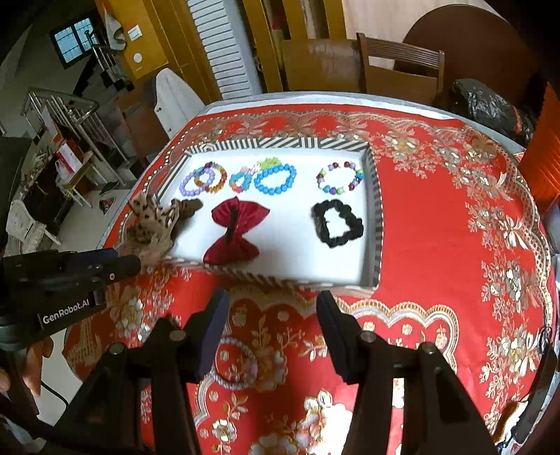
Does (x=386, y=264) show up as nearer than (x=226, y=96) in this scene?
Yes

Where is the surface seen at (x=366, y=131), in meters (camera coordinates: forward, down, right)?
(0.354, -0.214, 0.190)

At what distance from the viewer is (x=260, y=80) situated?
3.319 ft

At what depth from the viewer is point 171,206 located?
9.25 inches

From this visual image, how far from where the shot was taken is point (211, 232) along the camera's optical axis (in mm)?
288

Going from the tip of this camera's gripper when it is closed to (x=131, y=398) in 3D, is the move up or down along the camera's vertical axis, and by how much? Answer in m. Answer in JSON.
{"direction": "down", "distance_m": 0.018}

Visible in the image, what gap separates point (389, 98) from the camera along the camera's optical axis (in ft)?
1.404

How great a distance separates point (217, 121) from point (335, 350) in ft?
1.861

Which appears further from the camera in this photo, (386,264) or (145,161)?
(145,161)

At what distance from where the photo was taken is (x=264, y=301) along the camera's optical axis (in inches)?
8.91

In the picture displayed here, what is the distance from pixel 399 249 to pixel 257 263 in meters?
0.172

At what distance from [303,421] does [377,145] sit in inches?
16.54

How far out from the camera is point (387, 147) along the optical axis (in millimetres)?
319

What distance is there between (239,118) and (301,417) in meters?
0.575

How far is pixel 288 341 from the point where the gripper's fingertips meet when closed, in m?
0.097

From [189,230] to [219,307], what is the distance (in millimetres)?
223

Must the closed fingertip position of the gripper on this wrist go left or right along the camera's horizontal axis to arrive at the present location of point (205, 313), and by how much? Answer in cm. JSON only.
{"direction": "left", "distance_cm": 3.1}

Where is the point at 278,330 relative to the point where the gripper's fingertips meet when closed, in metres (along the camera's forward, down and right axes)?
(0.077, 0.057, 0.007)

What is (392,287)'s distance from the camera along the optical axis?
0.665 feet

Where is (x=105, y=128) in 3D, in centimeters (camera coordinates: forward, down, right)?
(145.8, -111.6, -166.5)

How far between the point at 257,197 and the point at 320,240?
0.114 meters

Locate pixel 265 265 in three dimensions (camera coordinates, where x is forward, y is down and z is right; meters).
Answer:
(0.247, 0.030, -0.006)

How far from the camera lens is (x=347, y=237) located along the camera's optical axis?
0.233 metres

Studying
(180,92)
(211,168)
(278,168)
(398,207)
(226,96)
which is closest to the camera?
(398,207)

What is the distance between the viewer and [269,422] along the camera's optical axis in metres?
0.154

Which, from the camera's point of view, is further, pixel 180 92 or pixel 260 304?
pixel 180 92

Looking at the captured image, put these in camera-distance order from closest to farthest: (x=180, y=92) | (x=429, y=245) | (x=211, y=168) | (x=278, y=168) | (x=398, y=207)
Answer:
1. (x=429, y=245)
2. (x=398, y=207)
3. (x=278, y=168)
4. (x=211, y=168)
5. (x=180, y=92)
